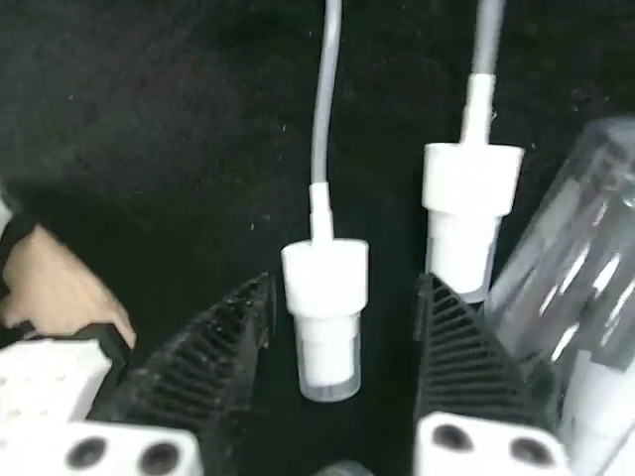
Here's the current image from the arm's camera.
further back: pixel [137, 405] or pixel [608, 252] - pixel [608, 252]
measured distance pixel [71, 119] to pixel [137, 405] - 10 centimeters
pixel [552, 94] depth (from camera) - 13 centimeters
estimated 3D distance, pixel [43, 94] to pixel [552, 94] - 15 centimeters
